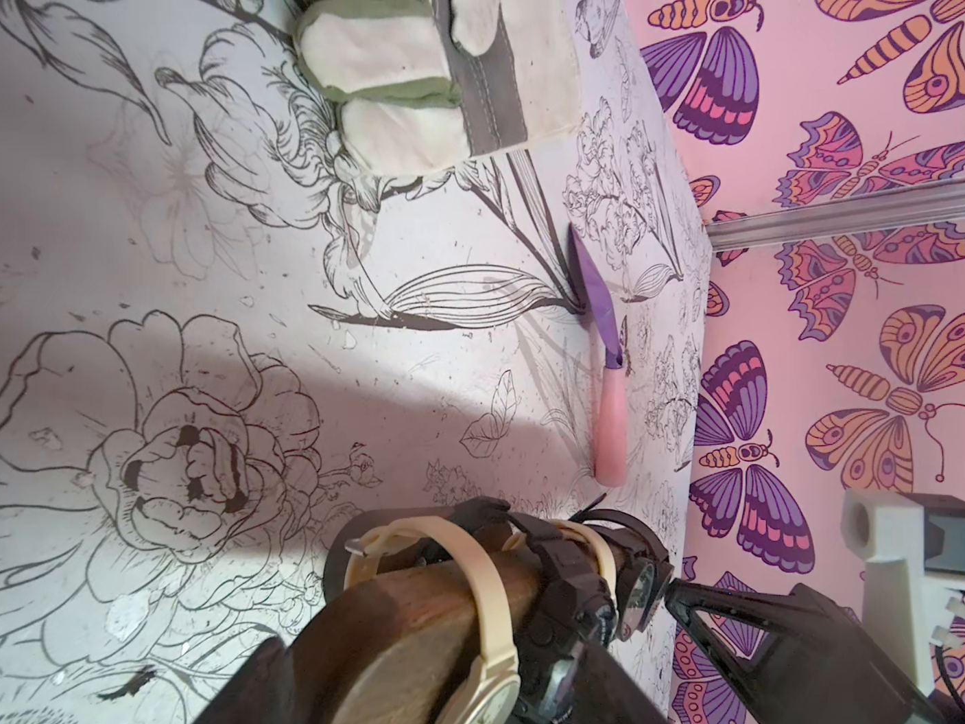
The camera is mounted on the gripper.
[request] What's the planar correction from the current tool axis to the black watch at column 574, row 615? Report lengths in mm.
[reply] right by 45; down by 39
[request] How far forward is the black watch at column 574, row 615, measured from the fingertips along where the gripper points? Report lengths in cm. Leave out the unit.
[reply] 4.4
